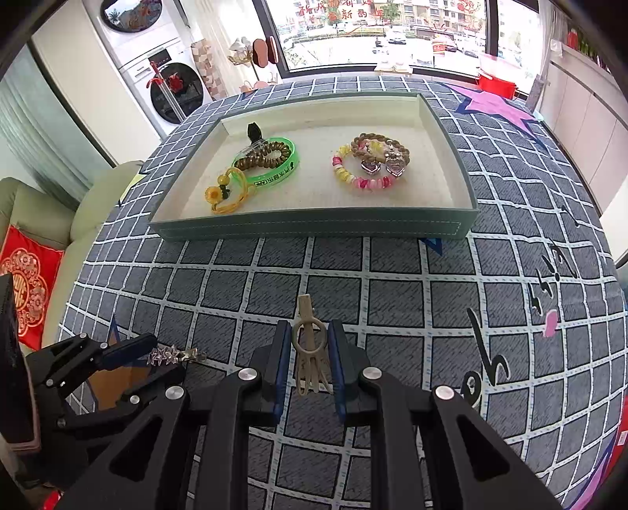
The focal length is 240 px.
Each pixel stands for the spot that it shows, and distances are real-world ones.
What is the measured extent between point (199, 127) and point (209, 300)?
1.255 ft

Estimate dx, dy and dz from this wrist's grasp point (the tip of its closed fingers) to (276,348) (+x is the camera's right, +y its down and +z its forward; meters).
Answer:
(-0.014, -0.004, -0.034)

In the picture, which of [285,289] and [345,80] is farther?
[345,80]

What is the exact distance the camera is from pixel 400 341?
0.14 metres

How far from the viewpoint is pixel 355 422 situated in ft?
0.22

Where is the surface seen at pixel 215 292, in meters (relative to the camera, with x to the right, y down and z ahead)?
(-0.074, 0.020, 0.184)

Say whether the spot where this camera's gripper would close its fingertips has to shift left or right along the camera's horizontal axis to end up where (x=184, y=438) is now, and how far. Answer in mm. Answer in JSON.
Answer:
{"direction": "left", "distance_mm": 39}

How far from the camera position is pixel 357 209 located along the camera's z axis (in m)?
0.15

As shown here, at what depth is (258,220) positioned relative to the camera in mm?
176

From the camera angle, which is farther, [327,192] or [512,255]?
[327,192]

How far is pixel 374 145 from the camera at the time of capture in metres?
0.21

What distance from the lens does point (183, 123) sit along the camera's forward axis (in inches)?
16.65

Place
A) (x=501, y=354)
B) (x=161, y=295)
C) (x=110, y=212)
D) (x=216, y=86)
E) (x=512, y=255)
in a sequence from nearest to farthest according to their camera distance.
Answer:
(x=501, y=354) → (x=512, y=255) → (x=161, y=295) → (x=110, y=212) → (x=216, y=86)

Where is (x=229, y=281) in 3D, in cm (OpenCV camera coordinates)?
(-6.3, 1.1, 18.6)

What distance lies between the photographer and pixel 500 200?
0.17m

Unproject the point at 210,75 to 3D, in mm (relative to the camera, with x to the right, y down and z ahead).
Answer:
(-743, -1475, 1299)

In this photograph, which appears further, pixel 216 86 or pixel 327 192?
pixel 216 86

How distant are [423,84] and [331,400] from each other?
49.2 cm

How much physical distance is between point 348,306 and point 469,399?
0.342 ft

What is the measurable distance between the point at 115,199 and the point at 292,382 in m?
0.70

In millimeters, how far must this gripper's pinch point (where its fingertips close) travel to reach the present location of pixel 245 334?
56

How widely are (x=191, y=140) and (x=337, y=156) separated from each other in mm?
304

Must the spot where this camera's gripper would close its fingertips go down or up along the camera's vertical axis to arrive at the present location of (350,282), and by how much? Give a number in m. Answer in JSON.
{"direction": "up", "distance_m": 0.027}

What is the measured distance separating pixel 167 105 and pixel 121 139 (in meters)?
0.62

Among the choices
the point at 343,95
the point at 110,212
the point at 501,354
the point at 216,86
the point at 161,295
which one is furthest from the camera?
the point at 216,86

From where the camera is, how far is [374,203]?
18.9 cm

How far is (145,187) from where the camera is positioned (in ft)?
1.04
